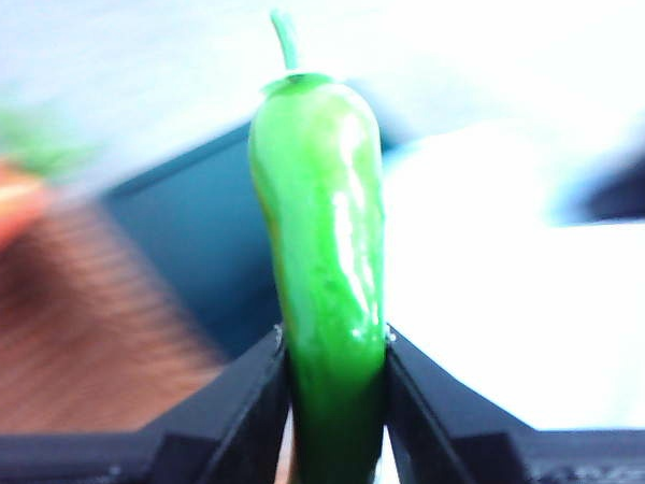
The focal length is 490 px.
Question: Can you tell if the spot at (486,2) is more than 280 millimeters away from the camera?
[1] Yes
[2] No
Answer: 1

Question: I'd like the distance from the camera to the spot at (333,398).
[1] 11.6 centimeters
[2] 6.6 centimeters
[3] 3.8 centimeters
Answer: 1

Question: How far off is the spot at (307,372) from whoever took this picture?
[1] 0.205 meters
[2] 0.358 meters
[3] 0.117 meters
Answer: 3

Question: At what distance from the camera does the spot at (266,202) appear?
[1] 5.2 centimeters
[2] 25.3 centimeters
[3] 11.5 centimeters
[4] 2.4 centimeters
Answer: 3

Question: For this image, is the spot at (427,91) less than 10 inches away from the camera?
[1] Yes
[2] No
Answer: 2

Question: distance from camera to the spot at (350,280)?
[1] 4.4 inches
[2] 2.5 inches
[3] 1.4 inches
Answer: 1

